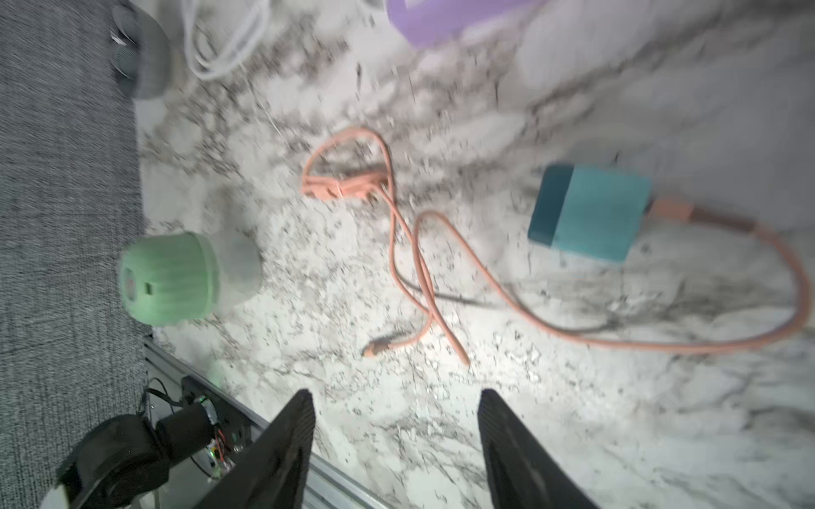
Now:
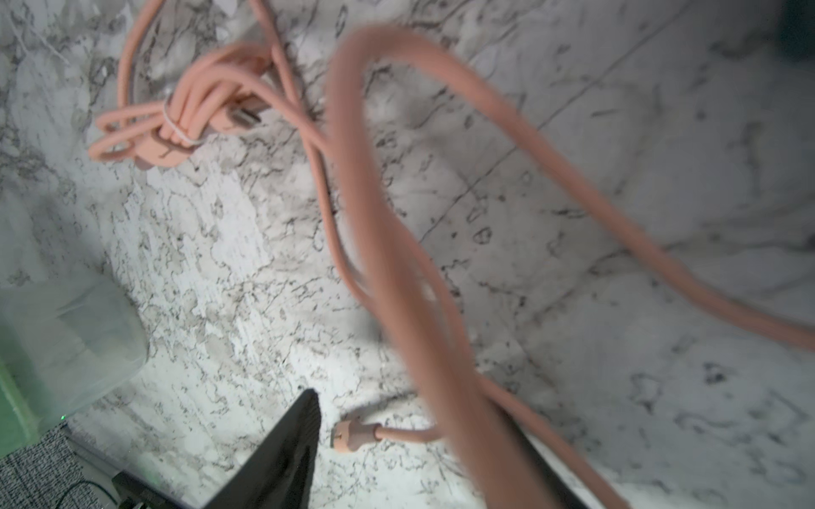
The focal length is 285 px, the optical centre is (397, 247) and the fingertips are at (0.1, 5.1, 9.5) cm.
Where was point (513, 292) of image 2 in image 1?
[457, 291]
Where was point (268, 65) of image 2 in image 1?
[384, 180]
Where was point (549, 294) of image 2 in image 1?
[470, 294]
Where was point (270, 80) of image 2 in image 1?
[383, 186]
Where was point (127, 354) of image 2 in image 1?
[241, 288]
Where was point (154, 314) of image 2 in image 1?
[273, 268]
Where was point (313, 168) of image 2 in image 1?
[391, 222]
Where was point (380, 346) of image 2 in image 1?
[399, 306]
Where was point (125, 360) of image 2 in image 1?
[238, 292]
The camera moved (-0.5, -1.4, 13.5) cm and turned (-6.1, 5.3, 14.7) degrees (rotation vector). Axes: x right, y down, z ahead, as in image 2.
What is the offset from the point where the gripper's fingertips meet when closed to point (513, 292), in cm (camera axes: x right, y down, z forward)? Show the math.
Match in image 1: (457, 291)
Lens distortion: small
Without the rotation = (457, 291) rotated by (6.1, -5.3, -14.7) degrees = (435, 247)
Parallax in x = 435 − 513 = -78 px
Pixels from centre = 435 − 397 = 38 px
Depth = (focal length × move right − pixels from centre × move ahead) / parallax = (285 × (-0.5) − 38 × 13.5) / (-78) = (-142.5 − 513) / (-78) = -655.5 / (-78) = 8.4 cm
Right of the camera = (x − centre x) × depth / focal length = (513 − 397) × 8.4 / 285 = 3.4 cm
Down from the camera = (y − centre y) × depth / focal length = (292 − 247) × 8.4 / 285 = 1.3 cm
From the fingertips = (right, down, depth) − fingertips = (3.4, 1.3, 8.4) − (0.1, 5.1, 9.5) = (3.3, -3.8, -1.1) cm
Would closing now pinch that exact spot? no
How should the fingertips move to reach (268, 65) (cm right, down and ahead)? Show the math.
Match in image 1: (384, 180)
Lens distortion: small
Without the rotation = (384, 180) rotated by (6.1, -5.3, -14.7) degrees = (335, 156)
Parallax in y = 156 − 65 = 91 px
Pixels from centre = 156 − 247 = -91 px
Depth = (focal length × move down − pixels from centre × move ahead) / parallax = (285 × (-1.4) − (-91) × 13.5) / 91 = (-399 − (-1228.5)) / 91 = 829.5 / 91 = 9.1 cm
Right of the camera ≈ -4.1 cm
Down from the camera ≈ -5.4 cm
From the fingertips = (right, down, depth) − fingertips = (-4.1, -5.4, 9.1) − (0.1, 5.1, 9.5) = (-4.2, -10.5, -0.4) cm
Would closing now pinch that exact spot? no
